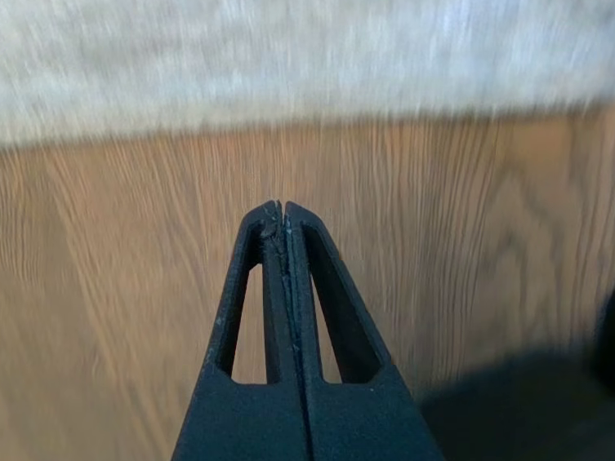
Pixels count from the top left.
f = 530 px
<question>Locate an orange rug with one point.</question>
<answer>not found</answer>
